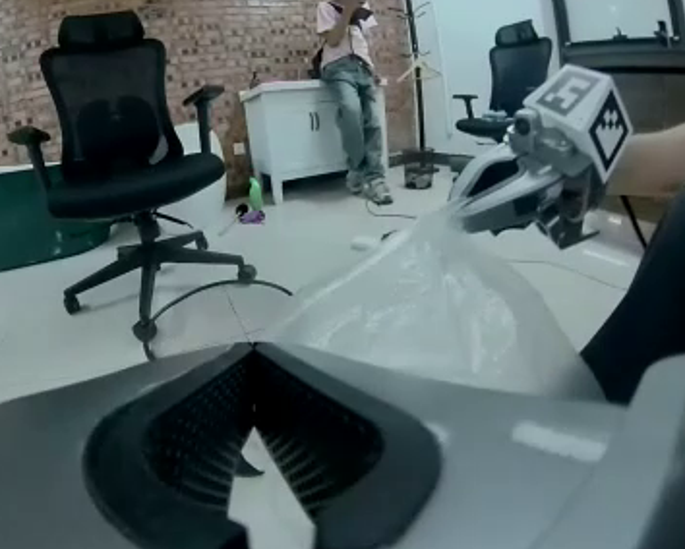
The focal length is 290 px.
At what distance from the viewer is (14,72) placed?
0.816 m

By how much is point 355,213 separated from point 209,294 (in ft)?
3.229

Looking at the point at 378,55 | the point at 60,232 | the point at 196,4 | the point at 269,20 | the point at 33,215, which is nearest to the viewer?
the point at 33,215

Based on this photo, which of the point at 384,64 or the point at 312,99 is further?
the point at 384,64

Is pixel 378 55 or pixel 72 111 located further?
pixel 378 55

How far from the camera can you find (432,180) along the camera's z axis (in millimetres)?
2143

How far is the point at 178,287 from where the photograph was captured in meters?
0.973

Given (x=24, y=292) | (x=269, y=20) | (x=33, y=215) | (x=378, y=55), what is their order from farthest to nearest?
(x=378, y=55) > (x=269, y=20) > (x=33, y=215) > (x=24, y=292)

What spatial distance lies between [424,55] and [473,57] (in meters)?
0.448

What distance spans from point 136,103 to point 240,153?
1.243 metres

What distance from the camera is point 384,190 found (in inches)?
70.83

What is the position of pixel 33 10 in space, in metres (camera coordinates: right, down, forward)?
(-1.945, -1.692, 0.692)

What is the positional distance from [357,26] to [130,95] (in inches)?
63.33

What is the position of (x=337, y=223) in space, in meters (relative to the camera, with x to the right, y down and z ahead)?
(-0.020, -0.264, 1.530)

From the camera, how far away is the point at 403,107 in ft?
8.916

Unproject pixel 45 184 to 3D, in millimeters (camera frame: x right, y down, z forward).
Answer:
(-850, -224, 539)

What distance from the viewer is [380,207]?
173.8 cm

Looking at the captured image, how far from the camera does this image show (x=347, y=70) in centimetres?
155.5

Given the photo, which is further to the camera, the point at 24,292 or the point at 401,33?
the point at 401,33

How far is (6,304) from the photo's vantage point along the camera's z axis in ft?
2.389

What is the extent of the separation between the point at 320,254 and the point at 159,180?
2.380 ft

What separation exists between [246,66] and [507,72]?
6.571 ft

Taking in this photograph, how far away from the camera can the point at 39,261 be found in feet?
3.459
